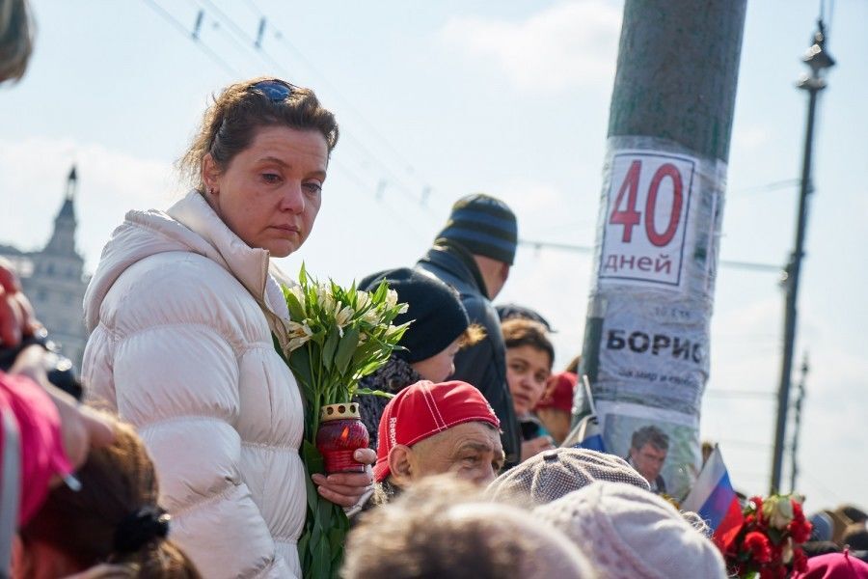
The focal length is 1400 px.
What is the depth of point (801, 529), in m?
6.424
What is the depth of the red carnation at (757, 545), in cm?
617.2
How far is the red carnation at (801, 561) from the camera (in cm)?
619.5
